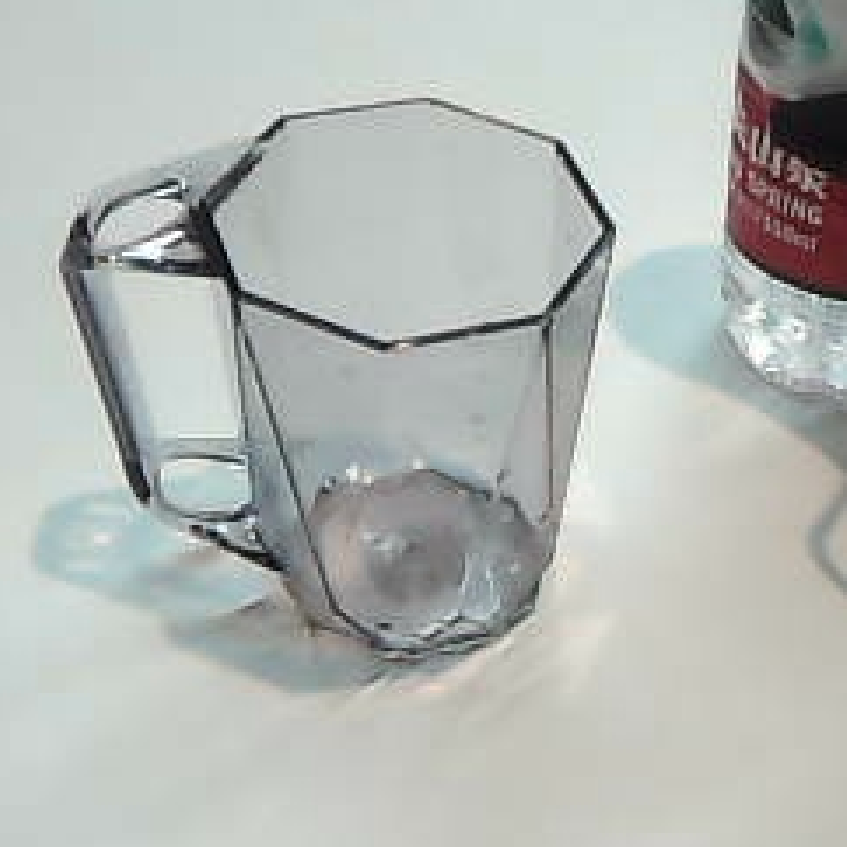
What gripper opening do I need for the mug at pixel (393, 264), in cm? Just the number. 10.3
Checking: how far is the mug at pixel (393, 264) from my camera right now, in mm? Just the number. 354
